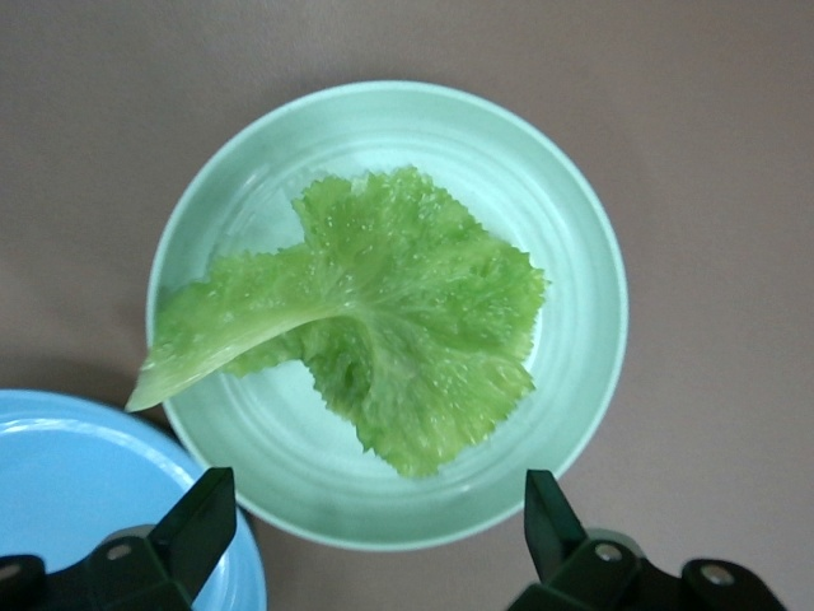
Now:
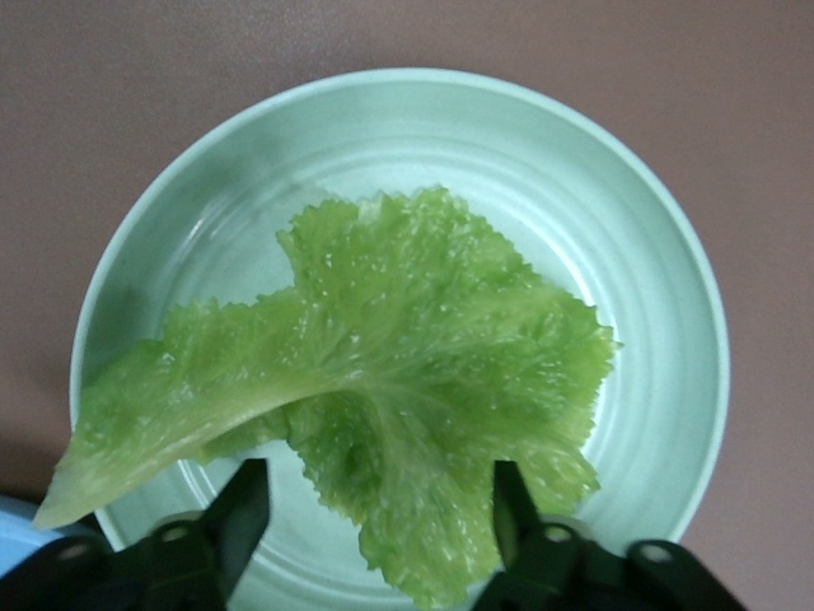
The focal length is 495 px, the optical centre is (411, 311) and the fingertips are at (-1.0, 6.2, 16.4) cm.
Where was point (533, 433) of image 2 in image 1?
[485, 349]
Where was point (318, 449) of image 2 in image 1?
[324, 367]
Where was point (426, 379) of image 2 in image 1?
[404, 308]
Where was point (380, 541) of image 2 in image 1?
[372, 425]
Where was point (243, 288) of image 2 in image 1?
[267, 244]
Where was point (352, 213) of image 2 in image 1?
[347, 186]
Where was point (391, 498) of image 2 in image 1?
[378, 392]
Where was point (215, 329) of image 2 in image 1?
[248, 272]
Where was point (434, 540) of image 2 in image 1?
[412, 427]
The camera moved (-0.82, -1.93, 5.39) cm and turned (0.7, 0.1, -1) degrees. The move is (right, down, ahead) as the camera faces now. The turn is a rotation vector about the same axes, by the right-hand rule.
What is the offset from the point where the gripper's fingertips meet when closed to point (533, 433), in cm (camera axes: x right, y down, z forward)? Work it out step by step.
Same point in image 1: (485, 349)
Lens distortion: small
Without the rotation = (485, 349) rotated by (-0.7, -0.1, 1) degrees = (483, 356)
Parallax in y = 356 - 433 = -77 px
Pixels from centre = 356 - 311 = 45 px
Depth = (focal length × move down - pixels from centre × move ahead) / parallax = (495 × (-1.93) - 45 × 5.39) / (-77) = (-955.35 - 242.55) / (-77) = -1197.9 / (-77) = 15.6 cm
Right of the camera = (x - centre x) × depth / focal length = (533 - 411) × 15.6 / 495 = 3.8 cm
Down from the camera = (y - centre y) × depth / focal length = (433 - 311) × 15.6 / 495 = 3.8 cm
Offset = (right, down, depth) - fingertips = (3.8, 3.8, 15.6) - (-1.0, 6.2, 16.4) = (4.8, -2.4, -0.8) cm
Between the fingers? no
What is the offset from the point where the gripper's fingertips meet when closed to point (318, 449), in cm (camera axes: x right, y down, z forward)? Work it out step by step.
Same point in image 1: (324, 367)
Lens distortion: small
Without the rotation = (324, 367) rotated by (-0.7, -0.1, 1) degrees = (322, 372)
Parallax in y = 372 - 449 = -77 px
Pixels from centre = 372 - 311 = 61 px
Depth = (focal length × move down - pixels from centre × move ahead) / parallax = (495 × (-1.93) - 61 × 5.39) / (-77) = (-955.35 - 328.79) / (-77) = -1284.14 / (-77) = 16.7 cm
Right of the camera = (x - centre x) × depth / focal length = (318 - 411) × 16.7 / 495 = -3.1 cm
Down from the camera = (y - centre y) × depth / focal length = (449 - 311) × 16.7 / 495 = 4.7 cm
Offset = (right, down, depth) - fingertips = (-3.1, 4.7, 16.7) - (-1.0, 6.2, 16.4) = (-2.1, -1.5, 0.3) cm
Between the fingers? maybe
